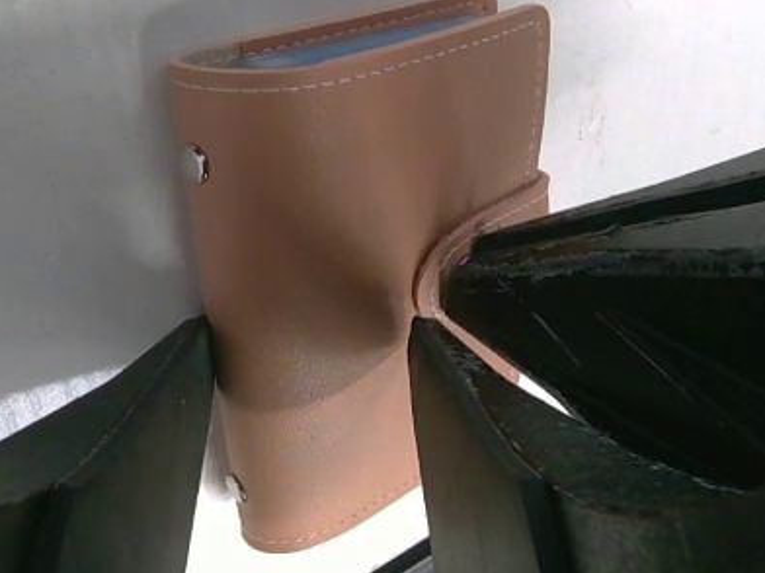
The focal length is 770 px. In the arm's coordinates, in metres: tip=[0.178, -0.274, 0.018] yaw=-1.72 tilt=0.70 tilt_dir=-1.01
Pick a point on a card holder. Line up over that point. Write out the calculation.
Card holder: at (338, 164)
Going straight down, the gripper lands at: (307, 334)
Gap right in the image ≈ 0.002 m
Gap up in the image ≈ 0.037 m
Image right, in the arm's axes = (cos(yaw), sin(yaw)) = (cos(-1.72), sin(-1.72)) = (-0.149, -0.989)
Image up, in the arm's axes = (-sin(yaw), cos(yaw)) = (0.989, -0.149)
Move = gap right × image right + gap up × image up = 0.002 × (-0.149, -0.989) + 0.037 × (0.989, -0.149) = (0.036, -0.007) m
New position = tip + move = (0.178, -0.274) + (0.036, -0.007) = (0.214, -0.281) m
Distance to move = √(0.036² + (-0.007)²) = 0.037 m
Lined up before moving (within 0.02 m)? 0.037 ≥ 0.02, so no
